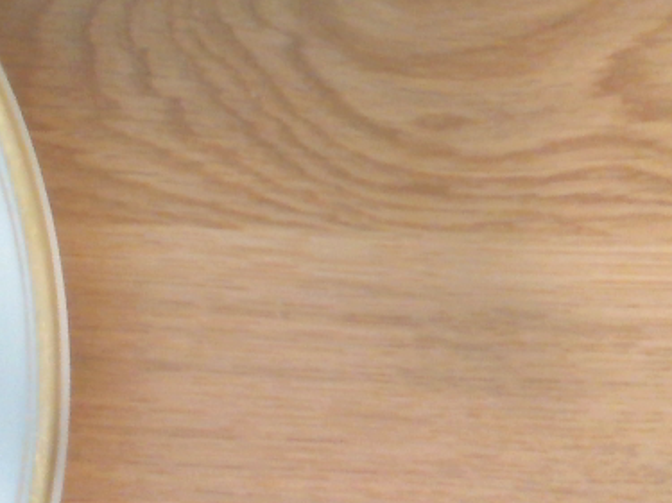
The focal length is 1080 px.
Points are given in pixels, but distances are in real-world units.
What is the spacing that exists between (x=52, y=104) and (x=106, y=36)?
15mm

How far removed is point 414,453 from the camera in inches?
7.53

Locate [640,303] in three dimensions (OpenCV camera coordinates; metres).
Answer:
(0.053, 0.009, 0.192)

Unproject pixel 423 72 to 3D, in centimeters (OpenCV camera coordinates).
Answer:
(1.6, -3.2, 19.2)

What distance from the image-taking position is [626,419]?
0.629 ft

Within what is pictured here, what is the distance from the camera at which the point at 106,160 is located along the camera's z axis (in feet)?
0.63

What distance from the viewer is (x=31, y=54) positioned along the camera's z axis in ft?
0.63

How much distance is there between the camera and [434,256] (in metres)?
0.19

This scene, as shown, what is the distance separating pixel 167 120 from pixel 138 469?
61mm

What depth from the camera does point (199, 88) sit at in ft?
0.63

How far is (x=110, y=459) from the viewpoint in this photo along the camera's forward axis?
19.1 cm

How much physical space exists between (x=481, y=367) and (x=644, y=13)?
6.9cm

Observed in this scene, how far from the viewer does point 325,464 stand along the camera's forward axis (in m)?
0.19

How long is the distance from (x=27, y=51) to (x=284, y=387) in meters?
0.07

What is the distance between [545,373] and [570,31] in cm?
6.1

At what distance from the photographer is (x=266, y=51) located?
0.631ft

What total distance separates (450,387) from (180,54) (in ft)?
0.25

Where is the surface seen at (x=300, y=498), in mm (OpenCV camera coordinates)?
(-6, 43, 191)
